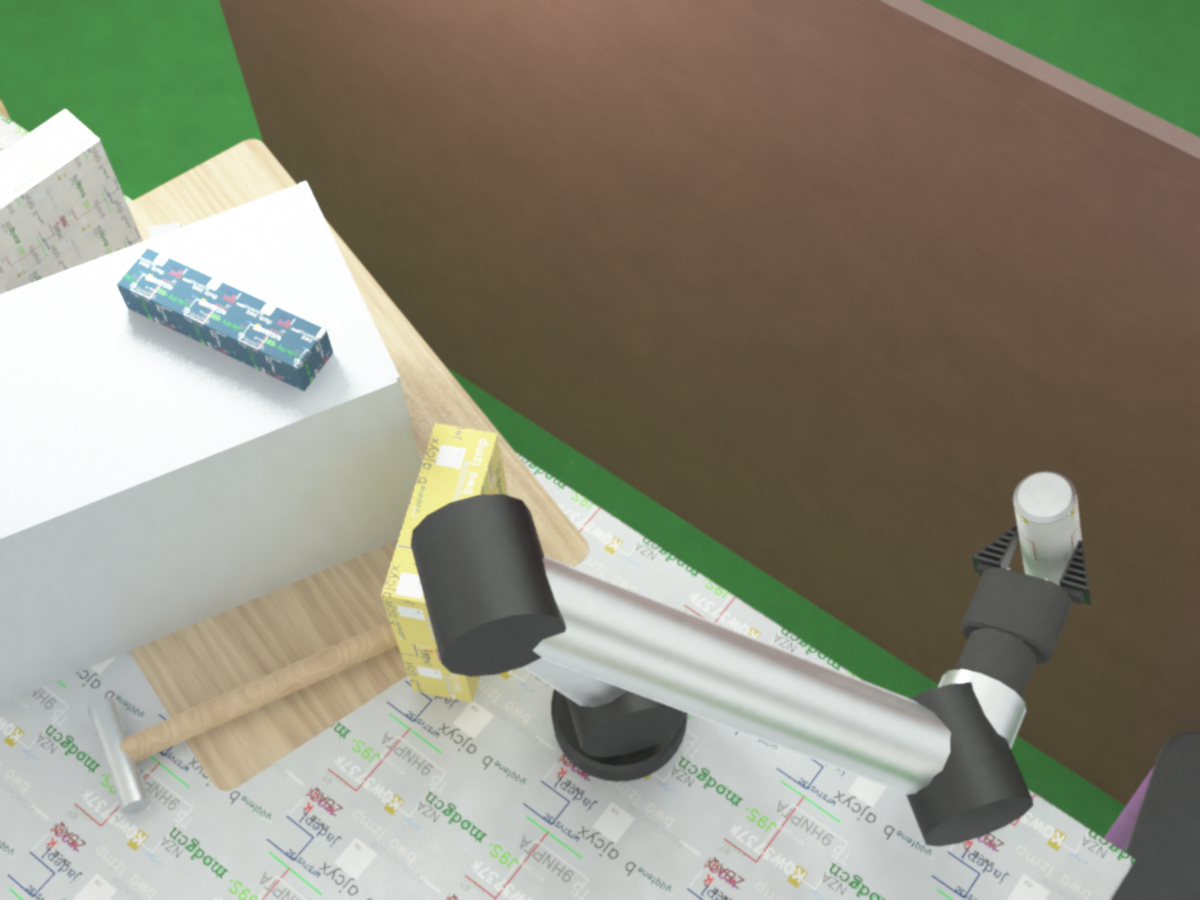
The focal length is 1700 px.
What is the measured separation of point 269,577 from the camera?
65.09 inches

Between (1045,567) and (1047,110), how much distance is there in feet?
1.316

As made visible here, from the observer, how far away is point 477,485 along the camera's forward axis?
1488 millimetres

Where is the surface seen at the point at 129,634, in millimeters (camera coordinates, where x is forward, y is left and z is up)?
(1626, 450, -177)

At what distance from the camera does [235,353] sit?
1.488m

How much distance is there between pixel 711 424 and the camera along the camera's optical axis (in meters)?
2.240

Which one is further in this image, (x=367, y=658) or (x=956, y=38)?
(x=367, y=658)

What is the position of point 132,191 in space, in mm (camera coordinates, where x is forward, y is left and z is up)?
(2886, 794, 439)

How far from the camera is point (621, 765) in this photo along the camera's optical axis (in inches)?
60.49

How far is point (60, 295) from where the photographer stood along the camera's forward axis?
1.542m

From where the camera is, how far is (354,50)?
83.43 inches

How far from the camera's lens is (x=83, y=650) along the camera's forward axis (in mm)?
1613

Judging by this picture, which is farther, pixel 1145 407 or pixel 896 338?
pixel 896 338

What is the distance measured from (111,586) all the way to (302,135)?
3.358 feet

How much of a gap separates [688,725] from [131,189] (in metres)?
1.717

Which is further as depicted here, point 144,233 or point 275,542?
point 144,233

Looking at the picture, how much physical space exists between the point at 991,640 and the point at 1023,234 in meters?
0.382
